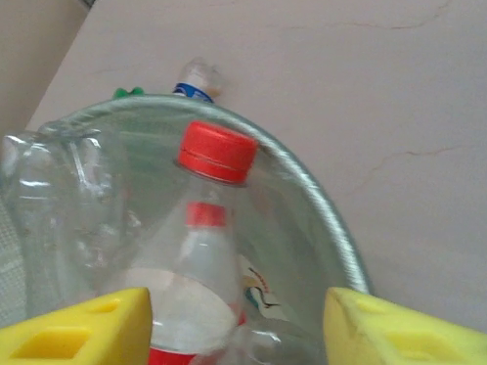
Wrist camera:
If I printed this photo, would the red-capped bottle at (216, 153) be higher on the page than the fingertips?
yes
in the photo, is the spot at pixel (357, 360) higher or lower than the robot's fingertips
lower
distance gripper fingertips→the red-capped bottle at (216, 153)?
2.5 inches
